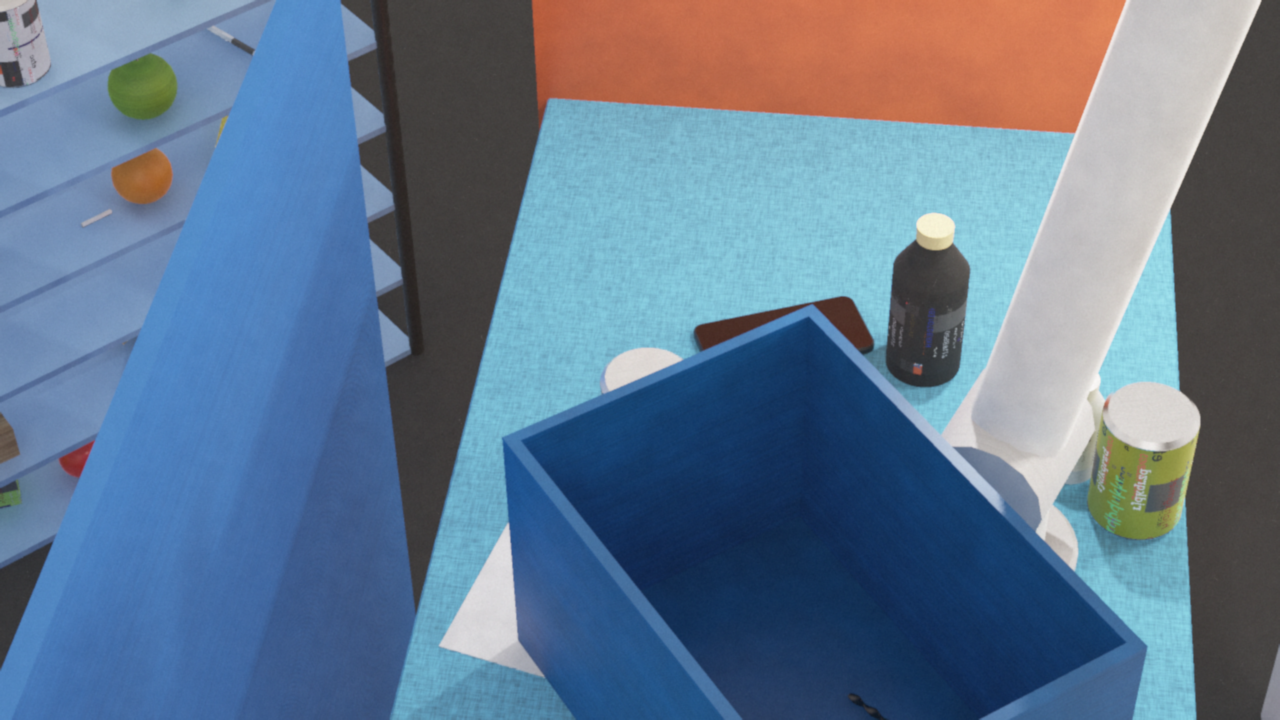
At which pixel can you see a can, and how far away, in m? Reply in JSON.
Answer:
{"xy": [1142, 460], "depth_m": 1.798}

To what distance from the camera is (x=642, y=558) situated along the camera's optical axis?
1804 mm

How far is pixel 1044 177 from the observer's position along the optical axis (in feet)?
7.185

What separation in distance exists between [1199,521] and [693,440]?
57.69 inches

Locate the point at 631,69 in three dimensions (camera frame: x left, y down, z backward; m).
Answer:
(0.008, -0.276, -2.251)

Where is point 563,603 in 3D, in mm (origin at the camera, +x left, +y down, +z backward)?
(54, 171, -1665)

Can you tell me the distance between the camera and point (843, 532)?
5.970 feet

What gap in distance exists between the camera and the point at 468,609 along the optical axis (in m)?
1.821

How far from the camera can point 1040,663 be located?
5.310ft

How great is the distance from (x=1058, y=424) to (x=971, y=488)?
10.4 cm

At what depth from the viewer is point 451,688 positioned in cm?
176.7

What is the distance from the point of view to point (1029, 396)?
1653 mm

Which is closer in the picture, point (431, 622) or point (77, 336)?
point (431, 622)

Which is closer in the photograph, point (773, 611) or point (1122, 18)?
point (1122, 18)

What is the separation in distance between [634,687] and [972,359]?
554mm

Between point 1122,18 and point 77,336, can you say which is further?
point 77,336

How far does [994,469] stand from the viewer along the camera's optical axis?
5.556ft

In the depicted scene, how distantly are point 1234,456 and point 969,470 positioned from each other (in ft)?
5.267
